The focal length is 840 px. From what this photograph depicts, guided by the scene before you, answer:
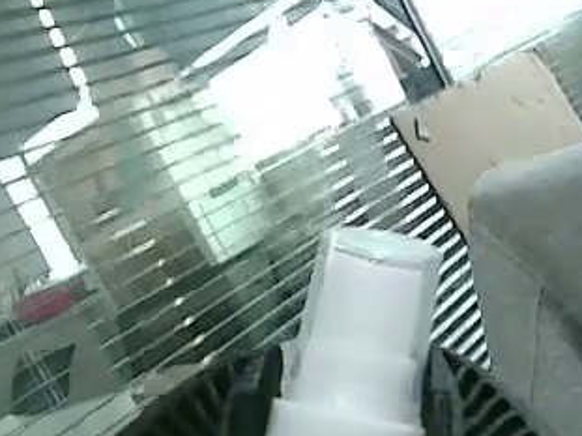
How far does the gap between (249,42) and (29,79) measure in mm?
311

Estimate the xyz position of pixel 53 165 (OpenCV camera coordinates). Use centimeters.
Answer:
(-23.0, -5.1, 85.1)

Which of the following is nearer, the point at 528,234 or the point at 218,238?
the point at 528,234

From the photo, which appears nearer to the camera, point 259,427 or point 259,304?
point 259,427

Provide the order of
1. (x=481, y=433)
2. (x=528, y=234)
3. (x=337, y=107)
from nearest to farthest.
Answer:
(x=481, y=433) < (x=528, y=234) < (x=337, y=107)

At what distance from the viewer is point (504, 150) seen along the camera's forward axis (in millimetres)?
1254

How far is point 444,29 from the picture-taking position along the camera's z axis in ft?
4.514

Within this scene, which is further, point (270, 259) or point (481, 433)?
point (270, 259)

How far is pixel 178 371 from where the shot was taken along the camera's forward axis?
872mm

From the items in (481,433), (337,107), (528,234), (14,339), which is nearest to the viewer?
(481,433)

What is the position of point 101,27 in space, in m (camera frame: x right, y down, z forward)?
(-0.201, -0.205, 0.936)

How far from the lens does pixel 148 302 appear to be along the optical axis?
875 mm

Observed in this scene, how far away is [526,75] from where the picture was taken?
54.22 inches

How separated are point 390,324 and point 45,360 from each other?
28.13 inches

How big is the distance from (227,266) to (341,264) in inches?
32.61

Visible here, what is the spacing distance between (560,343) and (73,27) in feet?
2.083

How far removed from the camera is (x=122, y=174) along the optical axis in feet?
2.946

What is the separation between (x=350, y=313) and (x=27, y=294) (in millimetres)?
716

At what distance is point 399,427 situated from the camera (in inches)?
4.70

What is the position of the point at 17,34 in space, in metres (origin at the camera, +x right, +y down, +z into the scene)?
(-0.267, -0.180, 0.866)

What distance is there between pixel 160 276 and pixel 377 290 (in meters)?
0.782

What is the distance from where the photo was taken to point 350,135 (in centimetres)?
115.0

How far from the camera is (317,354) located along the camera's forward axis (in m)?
0.124
